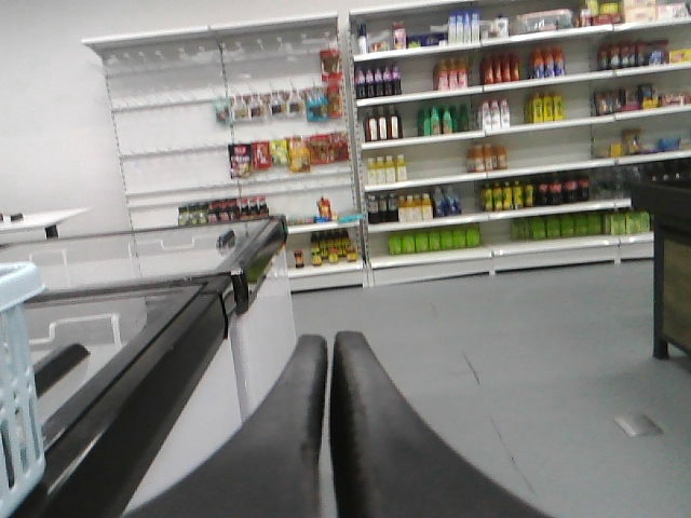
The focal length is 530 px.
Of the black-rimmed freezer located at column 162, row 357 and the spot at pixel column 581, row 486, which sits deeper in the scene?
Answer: spot at pixel column 581, row 486
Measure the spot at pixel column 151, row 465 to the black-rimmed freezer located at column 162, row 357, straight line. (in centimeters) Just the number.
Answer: 11.4
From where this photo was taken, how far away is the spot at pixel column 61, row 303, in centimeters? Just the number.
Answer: 95.2
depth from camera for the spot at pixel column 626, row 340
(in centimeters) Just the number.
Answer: 262.4
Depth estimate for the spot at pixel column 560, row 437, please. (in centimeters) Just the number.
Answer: 187.6
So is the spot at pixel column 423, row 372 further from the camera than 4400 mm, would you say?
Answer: No
